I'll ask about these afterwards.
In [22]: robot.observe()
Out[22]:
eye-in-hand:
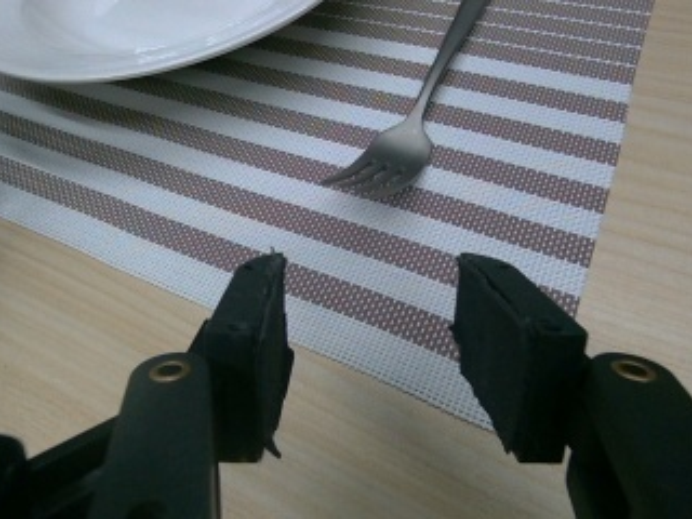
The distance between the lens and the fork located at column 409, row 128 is 7.3 in.
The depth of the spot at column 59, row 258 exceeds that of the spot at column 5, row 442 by 4.6 in.
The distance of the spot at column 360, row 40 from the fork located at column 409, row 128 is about 2.7 in.
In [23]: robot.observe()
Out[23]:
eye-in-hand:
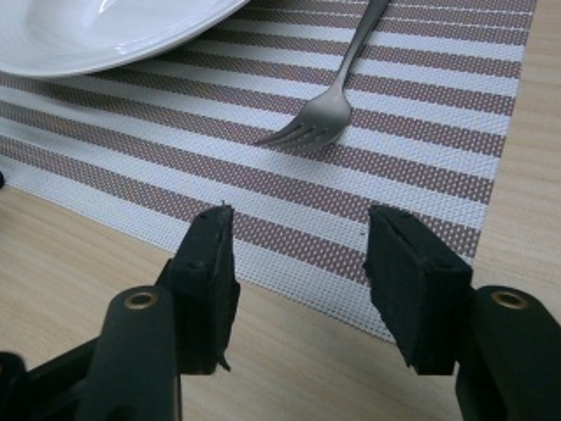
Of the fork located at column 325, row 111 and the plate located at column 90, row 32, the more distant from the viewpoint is the plate.
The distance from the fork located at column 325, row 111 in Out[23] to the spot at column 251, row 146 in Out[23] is 1.5 in.
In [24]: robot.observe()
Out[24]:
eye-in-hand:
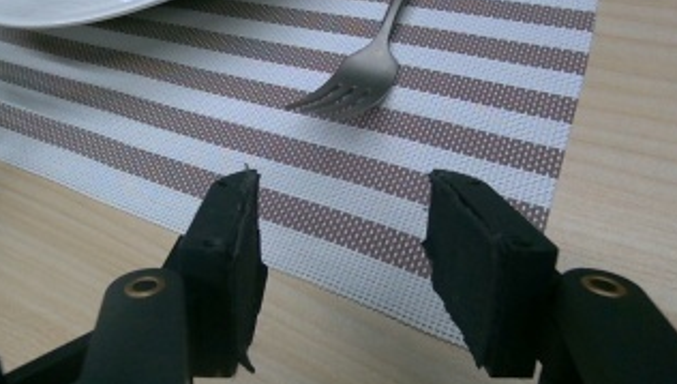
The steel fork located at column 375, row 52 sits 7.3 in from the camera.
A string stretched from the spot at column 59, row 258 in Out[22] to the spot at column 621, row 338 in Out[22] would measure 7.6 in.
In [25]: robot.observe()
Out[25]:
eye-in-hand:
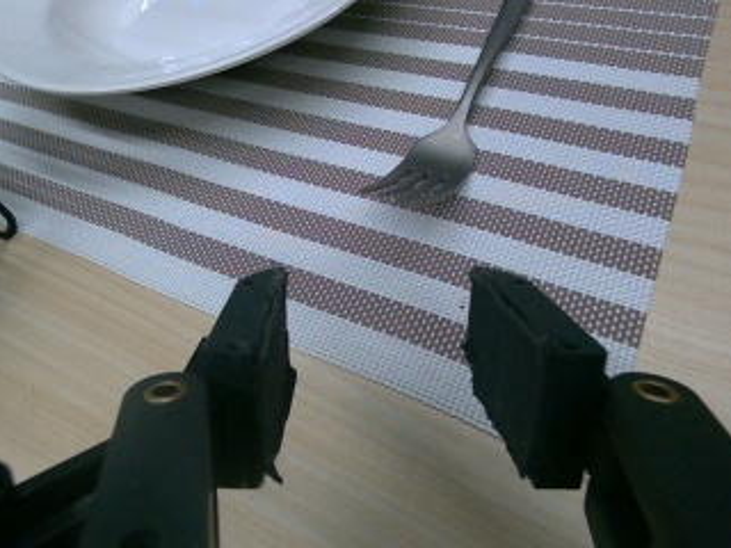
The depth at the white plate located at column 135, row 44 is 9.3 in.
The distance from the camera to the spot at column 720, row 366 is 5.2 in.
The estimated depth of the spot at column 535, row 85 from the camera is 7.7 in.
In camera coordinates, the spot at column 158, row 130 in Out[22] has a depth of 8.0 in.
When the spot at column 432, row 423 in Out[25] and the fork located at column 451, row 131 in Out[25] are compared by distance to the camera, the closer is the spot at column 432, row 423 in Out[25].
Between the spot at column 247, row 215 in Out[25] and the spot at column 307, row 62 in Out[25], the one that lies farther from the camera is the spot at column 307, row 62 in Out[25].
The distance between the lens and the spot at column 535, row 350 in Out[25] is 2.9 in.
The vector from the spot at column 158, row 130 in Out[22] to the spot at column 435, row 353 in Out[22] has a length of 6.0 in.
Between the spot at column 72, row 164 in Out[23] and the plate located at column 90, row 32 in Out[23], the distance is 4.3 in.
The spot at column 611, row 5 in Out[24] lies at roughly 7.3 in from the camera.
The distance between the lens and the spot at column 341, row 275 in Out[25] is 6.3 in.
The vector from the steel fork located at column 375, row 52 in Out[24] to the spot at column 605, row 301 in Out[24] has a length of 5.5 in.
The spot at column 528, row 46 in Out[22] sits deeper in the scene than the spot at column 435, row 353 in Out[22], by 2.7 in.
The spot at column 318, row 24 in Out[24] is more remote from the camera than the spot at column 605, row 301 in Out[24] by 5.3 in.
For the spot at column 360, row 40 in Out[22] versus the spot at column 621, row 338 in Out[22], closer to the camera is the spot at column 621, row 338 in Out[22].
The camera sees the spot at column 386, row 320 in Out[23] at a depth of 3.6 in.
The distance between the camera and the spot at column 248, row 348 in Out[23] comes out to 5.1 in.
